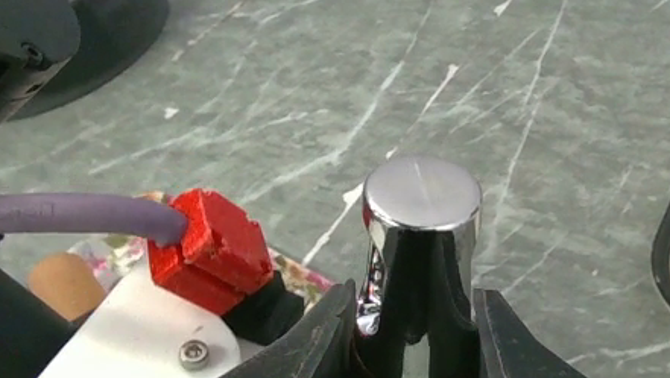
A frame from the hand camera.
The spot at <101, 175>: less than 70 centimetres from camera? Yes.
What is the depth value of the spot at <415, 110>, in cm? 43.3 centimetres.
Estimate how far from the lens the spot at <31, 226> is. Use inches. Roughly 5.2 inches from the viewpoint.
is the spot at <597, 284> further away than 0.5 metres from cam No.
